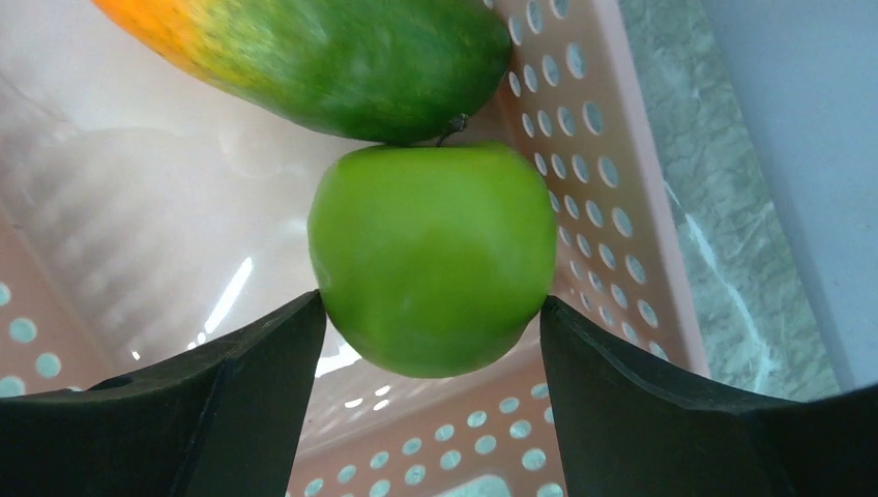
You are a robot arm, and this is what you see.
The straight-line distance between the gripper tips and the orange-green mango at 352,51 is 79 mm.
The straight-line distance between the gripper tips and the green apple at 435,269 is 36 mm.
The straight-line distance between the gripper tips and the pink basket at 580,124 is 72 mm.
